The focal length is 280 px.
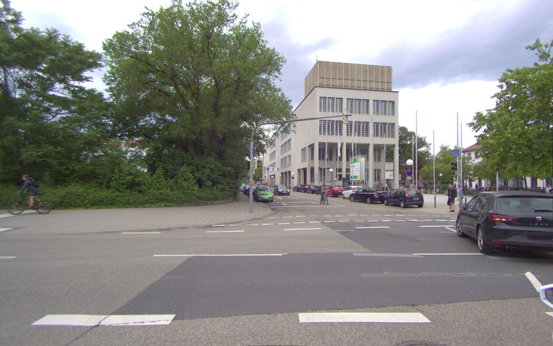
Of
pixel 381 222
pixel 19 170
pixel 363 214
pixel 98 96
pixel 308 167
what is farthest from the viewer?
pixel 308 167

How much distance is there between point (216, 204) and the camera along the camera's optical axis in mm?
20329

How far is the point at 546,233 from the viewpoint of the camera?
5.26 m

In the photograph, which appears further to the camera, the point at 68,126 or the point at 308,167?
the point at 308,167

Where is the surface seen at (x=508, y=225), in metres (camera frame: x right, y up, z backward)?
(4.74, -1.01, -5.85)

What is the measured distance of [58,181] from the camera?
17.2 metres

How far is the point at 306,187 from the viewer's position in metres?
52.2

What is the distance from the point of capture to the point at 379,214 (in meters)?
14.6

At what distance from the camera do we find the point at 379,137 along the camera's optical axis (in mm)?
55227

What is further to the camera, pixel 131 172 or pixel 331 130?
pixel 331 130

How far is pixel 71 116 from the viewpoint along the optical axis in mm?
18334

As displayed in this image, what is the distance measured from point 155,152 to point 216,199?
6.73 meters

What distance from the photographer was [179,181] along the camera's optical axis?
65.6ft

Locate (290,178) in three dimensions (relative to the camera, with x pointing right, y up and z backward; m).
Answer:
(3.07, -0.90, -74.17)

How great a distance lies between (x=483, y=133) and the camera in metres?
21.2

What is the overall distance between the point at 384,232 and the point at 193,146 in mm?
19289

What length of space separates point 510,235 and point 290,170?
224 feet

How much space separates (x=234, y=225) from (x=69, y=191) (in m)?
10.9

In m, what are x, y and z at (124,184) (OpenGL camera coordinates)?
(-9.71, -0.57, -17.83)

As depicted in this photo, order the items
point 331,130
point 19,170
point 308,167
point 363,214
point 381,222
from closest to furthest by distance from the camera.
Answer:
point 381,222 < point 363,214 < point 19,170 < point 331,130 < point 308,167

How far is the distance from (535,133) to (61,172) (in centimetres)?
3090

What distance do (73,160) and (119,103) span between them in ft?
17.6

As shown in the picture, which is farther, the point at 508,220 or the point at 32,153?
the point at 32,153
